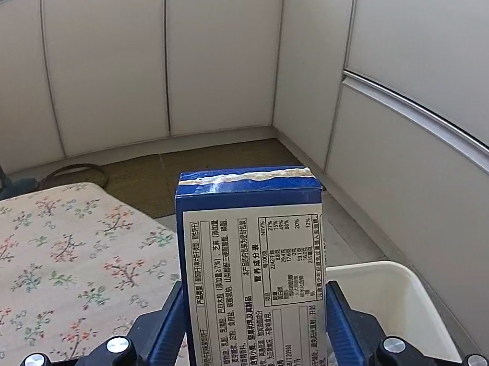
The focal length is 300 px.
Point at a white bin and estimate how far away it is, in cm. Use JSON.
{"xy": [387, 291], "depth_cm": 38.3}
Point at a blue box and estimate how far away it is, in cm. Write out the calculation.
Pixel: (251, 249)
Edges: (184, 293), (324, 285)
Apparent size = √((324 - 184)² + (293 - 285)²) = 140 px
Physical size ≈ 5.1 cm
Distance = focal length · physical size / apparent size = 300 · 5.1 / 140 = 10.9 cm
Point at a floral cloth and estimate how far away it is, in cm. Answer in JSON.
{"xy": [54, 271], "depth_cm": 32.3}
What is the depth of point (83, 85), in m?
0.771
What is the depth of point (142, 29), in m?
0.740
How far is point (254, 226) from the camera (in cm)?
10.3
